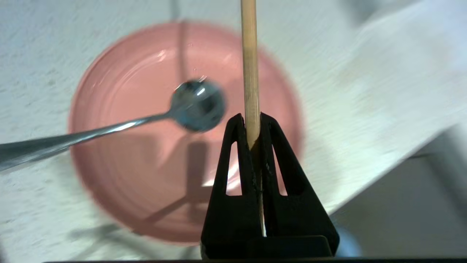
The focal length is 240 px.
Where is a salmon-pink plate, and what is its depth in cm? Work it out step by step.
Location: (123, 175)
Endpoints: (118, 221), (188, 23)
Size in the image = sqrt((188 - 118)**2 + (221 - 23)**2) = 210 px
Physical size ~ 18.1 cm
Distance = focal length * physical size / size in the image = 240 * 18.1 / 210 = 20.7 cm
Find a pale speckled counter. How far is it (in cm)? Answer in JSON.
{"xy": [37, 54], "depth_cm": 22.0}
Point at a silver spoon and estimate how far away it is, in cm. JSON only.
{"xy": [109, 129], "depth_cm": 20.2}
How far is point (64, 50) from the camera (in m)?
0.225
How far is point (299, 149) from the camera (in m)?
0.218
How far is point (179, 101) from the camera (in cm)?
22.5
